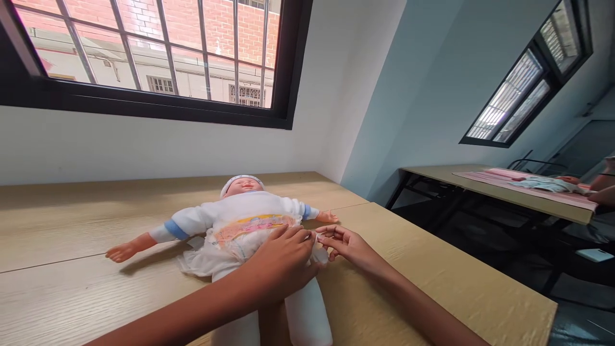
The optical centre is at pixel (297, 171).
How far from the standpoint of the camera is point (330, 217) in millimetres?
436

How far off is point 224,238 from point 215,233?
0.100ft

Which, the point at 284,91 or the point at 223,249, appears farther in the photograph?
the point at 284,91

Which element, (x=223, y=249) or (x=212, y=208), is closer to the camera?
(x=223, y=249)

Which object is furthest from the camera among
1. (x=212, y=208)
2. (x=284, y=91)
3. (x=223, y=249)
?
(x=284, y=91)

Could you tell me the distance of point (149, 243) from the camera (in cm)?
28.2

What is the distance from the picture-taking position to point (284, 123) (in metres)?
0.69

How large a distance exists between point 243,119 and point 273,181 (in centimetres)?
36.7

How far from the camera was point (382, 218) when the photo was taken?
493mm

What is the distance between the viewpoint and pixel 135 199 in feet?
1.64

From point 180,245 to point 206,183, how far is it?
1.750 ft

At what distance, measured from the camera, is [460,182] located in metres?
1.43

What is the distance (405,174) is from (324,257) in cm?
136.5

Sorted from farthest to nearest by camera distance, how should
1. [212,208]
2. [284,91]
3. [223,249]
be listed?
[284,91], [212,208], [223,249]

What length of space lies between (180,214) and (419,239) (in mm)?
587

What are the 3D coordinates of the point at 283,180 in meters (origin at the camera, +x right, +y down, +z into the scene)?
(-0.063, 0.058, 0.731)

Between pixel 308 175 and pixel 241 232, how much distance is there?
56.7cm

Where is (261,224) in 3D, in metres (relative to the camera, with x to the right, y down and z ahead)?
(-0.061, 0.121, 0.271)

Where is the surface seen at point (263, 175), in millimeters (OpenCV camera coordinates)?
(-163, 23, 780)

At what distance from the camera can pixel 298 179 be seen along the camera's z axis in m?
0.75

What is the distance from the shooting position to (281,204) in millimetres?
396

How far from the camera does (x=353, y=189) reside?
0.82 meters
